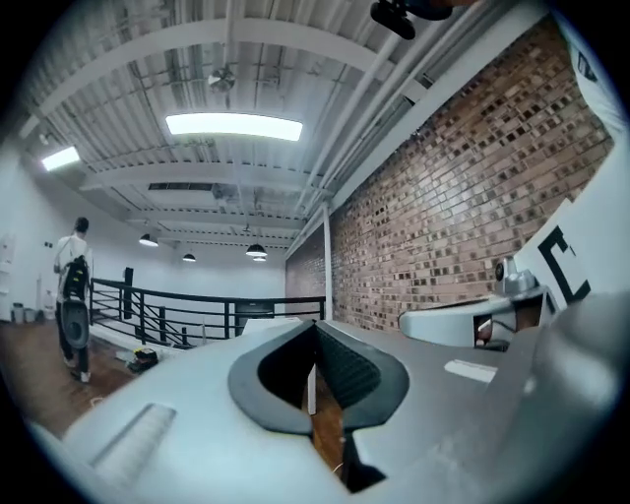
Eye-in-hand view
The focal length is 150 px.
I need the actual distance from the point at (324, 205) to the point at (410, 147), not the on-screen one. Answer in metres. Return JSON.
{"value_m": 1.59}
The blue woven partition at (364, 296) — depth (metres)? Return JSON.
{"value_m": null}
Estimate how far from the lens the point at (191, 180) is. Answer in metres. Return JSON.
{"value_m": 1.79}
